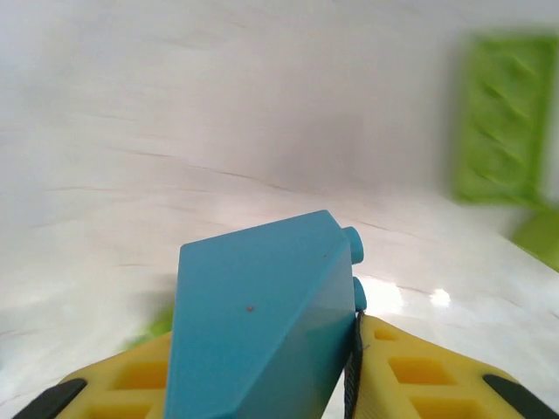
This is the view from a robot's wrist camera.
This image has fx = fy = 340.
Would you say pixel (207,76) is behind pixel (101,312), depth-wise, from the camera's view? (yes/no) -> no
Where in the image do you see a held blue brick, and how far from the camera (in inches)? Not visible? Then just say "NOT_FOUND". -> (262,322), 2.5 inches
